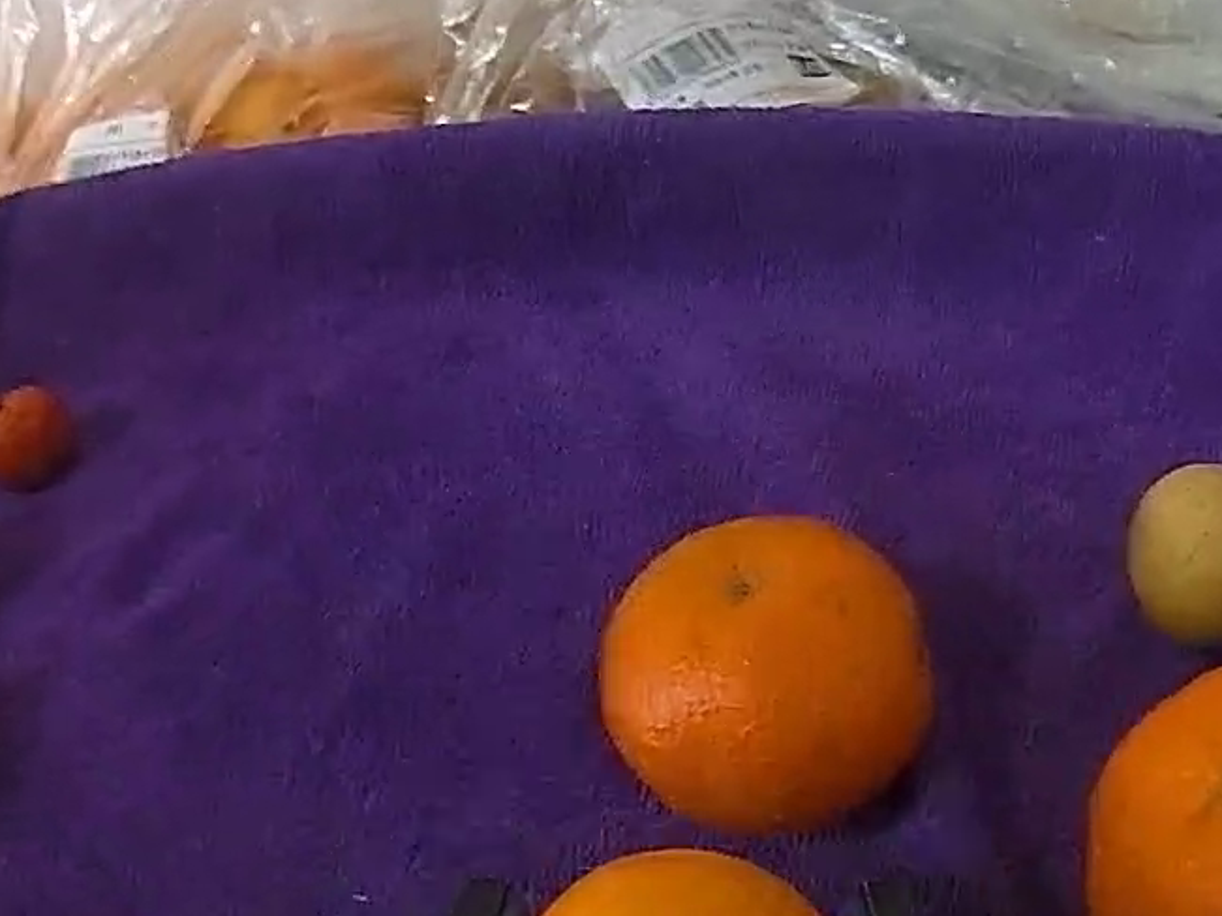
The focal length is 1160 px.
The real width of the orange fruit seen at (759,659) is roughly four centimetres.
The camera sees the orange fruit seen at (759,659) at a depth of thirteen centimetres.
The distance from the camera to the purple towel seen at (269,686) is eighteen centimetres.
